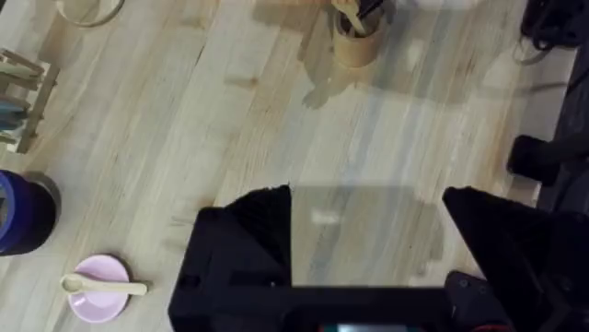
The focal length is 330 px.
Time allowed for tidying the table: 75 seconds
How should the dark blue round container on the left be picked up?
Grip it firmly by its sides or rim and keep it upright so nothing inside spills.

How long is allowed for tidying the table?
The time allowed is 75 seconds.

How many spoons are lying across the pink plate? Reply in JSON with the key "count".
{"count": 1}

What's the depth of the container at column 354, row 45 in this frame, in m?
0.377

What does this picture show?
A black gripper is held over a pale wooden surface with a pink plate and spoon, a dark blue container, a small wooden rack and a tan cup holding utensils.

